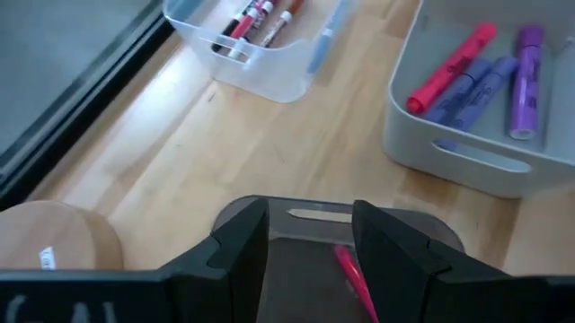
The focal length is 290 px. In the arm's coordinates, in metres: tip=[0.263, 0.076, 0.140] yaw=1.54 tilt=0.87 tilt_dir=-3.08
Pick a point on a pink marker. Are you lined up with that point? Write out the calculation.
Pink marker: pixel (354, 278)
Going straight down, the gripper lands at: (321, 275)
Offset right in the picture ≈ 0.024 m
Offset up in the picture ≈ -0.004 m
Picture right, in the arm's axes = (cos(yaw), sin(yaw)) = (cos(1.54), sin(1.54)) = (0.031, 1.000)
Picture up, in the arm's axes = (-sin(yaw), cos(yaw)) = (-1.000, 0.031)
Move = offset right * picture right + offset up * picture up = 0.024 * (0.031, 1.000) + (-0.004) * (-1.000, 0.031) = (0.005, 0.024) m
Target = tip + move = (0.263, 0.076) + (0.005, 0.024) = (0.268, 0.100) m
Length of the move = sqrt(0.005^2 + 0.024^2) = 0.025 m
Lined up (within 0.02 m)? 0.025 >= 0.02, so no
